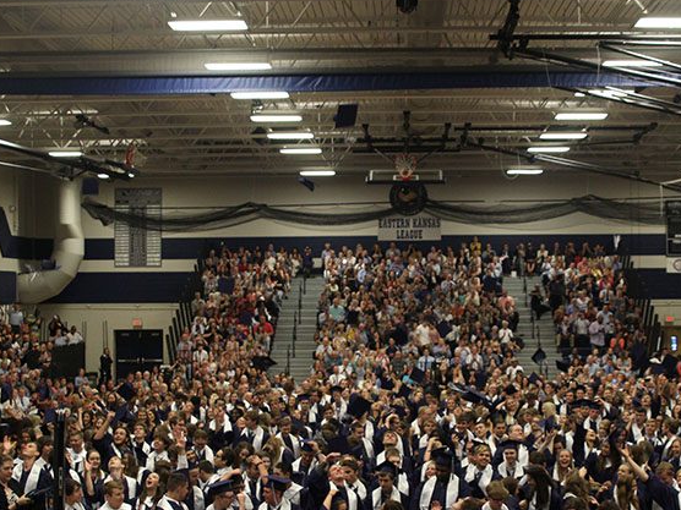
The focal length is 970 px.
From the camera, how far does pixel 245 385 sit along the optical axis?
18.6 meters

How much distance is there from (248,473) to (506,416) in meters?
7.07

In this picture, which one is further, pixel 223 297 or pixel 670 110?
pixel 223 297

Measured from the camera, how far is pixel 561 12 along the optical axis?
17515 mm

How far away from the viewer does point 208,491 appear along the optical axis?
9.31 meters

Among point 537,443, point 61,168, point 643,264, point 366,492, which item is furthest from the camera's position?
point 643,264

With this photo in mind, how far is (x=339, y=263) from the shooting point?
31940 mm

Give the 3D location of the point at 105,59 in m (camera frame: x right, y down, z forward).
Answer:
(-4.68, -3.92, 19.85)

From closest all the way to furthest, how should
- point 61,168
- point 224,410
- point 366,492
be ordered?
point 366,492 < point 224,410 < point 61,168

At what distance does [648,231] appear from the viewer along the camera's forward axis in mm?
33922

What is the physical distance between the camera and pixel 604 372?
22.2 meters

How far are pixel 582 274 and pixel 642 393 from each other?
1363 centimetres

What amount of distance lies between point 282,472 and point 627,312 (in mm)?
20315

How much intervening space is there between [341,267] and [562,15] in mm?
15424

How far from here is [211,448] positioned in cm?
1392

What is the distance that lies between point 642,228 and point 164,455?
25466mm

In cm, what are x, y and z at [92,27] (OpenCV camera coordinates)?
(-442, -408, 1777)

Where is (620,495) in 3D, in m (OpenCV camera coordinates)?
(2.73, 2.36, 9.23)

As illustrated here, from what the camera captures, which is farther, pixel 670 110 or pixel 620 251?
pixel 620 251

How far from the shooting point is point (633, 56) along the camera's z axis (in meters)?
14.9

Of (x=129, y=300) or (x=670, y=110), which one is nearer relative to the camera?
(x=670, y=110)

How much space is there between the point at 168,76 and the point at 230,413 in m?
6.46

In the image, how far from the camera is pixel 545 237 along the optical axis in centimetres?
3402
